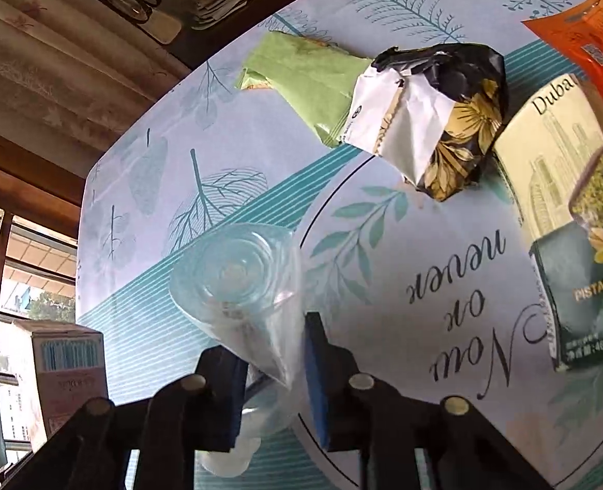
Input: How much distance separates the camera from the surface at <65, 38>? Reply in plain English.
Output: It's roughly 17.2 inches from the lens.
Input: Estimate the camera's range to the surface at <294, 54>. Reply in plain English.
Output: 7.7 inches, roughly.
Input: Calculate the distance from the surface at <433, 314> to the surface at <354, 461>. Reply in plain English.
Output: Close to 3.1 inches.
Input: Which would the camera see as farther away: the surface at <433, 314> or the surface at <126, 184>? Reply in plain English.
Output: Probably the surface at <126, 184>.
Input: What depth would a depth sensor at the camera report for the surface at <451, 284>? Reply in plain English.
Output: Looks like 5.1 inches.
